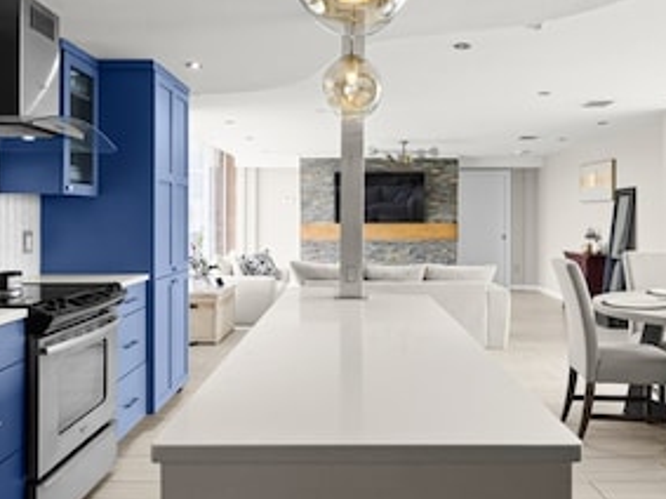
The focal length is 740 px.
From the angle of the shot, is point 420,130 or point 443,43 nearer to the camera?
point 443,43

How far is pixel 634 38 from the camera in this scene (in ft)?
15.1

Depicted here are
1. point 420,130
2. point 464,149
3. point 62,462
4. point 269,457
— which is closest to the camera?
point 269,457

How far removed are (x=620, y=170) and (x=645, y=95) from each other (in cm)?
291

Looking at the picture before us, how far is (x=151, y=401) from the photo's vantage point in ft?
15.2

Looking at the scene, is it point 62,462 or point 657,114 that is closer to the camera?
point 62,462

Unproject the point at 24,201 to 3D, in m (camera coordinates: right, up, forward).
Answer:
(-1.77, 0.28, 4.32)

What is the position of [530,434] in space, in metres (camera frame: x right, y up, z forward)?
(0.31, -0.29, 1.16)

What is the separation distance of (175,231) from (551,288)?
28.7 feet

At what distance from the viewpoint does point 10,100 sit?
10.3ft

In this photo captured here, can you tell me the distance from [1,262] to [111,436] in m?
1.18

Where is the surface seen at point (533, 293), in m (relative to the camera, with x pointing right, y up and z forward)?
(3.40, -0.73, 12.49)

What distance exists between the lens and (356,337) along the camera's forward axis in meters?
2.04

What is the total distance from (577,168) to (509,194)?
221 cm

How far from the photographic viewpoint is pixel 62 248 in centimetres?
455

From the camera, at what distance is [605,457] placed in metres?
3.86

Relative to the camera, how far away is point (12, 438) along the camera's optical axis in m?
2.77

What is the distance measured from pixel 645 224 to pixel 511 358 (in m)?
3.02

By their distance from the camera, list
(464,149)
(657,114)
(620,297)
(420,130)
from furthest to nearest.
(464,149), (420,130), (657,114), (620,297)

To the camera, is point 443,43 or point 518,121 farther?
point 518,121

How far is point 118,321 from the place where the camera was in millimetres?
3829

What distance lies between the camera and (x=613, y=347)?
416 cm

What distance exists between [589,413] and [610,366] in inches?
11.2
